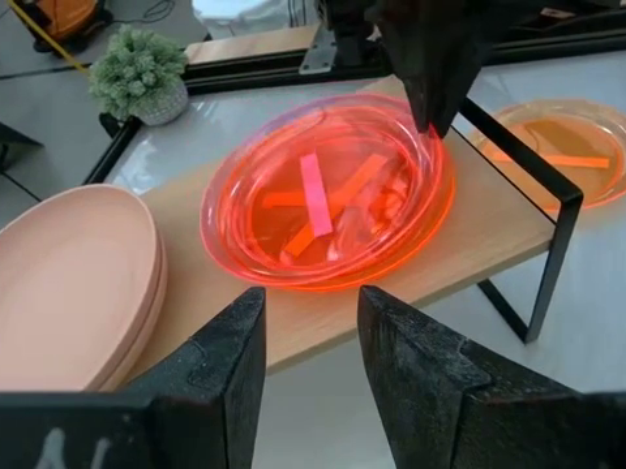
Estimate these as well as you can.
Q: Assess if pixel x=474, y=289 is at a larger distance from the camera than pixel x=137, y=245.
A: Yes
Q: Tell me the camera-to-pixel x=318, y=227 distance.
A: 11 in
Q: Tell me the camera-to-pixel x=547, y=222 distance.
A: 10 in
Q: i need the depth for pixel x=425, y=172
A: 11 in
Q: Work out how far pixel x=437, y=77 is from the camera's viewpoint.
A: 10 in
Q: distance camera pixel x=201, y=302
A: 11 in
